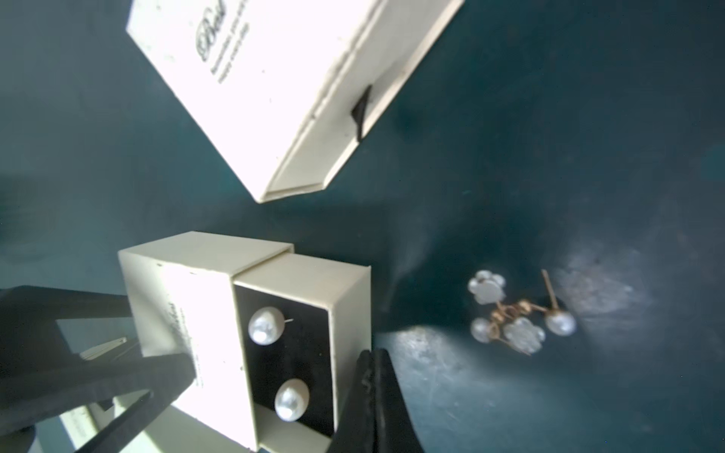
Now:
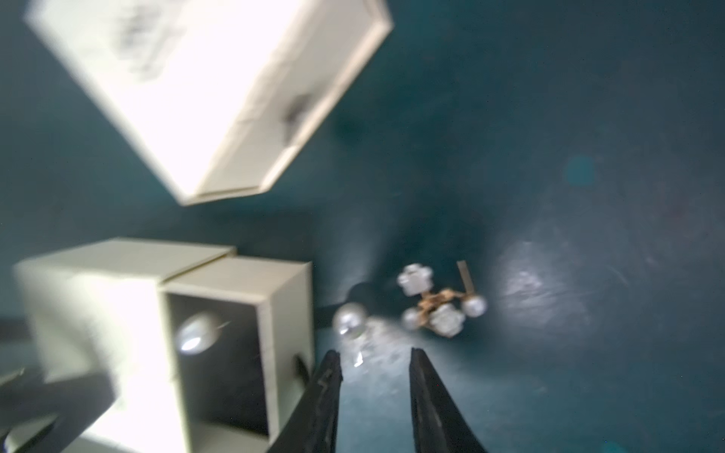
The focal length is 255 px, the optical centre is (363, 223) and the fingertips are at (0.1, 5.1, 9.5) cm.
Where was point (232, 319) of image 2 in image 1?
[296, 316]
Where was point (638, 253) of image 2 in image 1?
out of view
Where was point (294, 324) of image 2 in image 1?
[355, 325]
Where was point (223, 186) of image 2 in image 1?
[290, 184]
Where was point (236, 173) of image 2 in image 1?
[301, 170]
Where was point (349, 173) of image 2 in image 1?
[413, 168]
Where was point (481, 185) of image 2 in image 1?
[573, 182]
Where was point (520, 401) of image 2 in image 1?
[612, 435]
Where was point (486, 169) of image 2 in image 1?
[582, 162]
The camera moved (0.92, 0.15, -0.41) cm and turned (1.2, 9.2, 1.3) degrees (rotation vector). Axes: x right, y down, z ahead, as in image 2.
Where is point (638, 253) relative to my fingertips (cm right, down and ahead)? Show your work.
Match in image 1: out of view, so can't triangulate
Depth by eye ≈ 8.4 cm
Right of the camera = (x − centre x) × depth ÷ focal length = (638 − 363) × 8.4 ÷ 255 = 9.1 cm
Down from the camera = (y − centre y) × depth ÷ focal length = (253 − 223) × 8.4 ÷ 255 = 1.0 cm
From the fingertips = (right, down, depth) − fingertips = (9.1, 1.0, 8.4) − (0.1, 5.1, 9.5) = (9.0, -4.1, -1.1) cm
Between the fingers? no
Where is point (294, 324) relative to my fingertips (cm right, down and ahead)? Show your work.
Match in image 1: (355, 325)
Lens distortion: small
Without the rotation = (355, 325) rotated by (-1.2, -9.2, -1.3) degrees = (316, 334)
Shift in x = 316 − 294 = 22 px
Pixels from centre = 316 − 363 = -47 px
Depth = (focal length × move right − pixels from centre × move ahead) ÷ shift = (255 × 0.92 − (-47) × (-0.41)) ÷ 22 = (234.6 − 19.27) ÷ 22 = 215.33 ÷ 22 = 9.8 cm
Right of the camera ≈ -2.7 cm
Down from the camera ≈ 3.6 cm
From the fingertips = (right, down, depth) − fingertips = (-2.7, 3.6, 9.8) − (0.1, 5.1, 9.5) = (-2.8, -1.5, 0.3) cm
Between the fingers? maybe
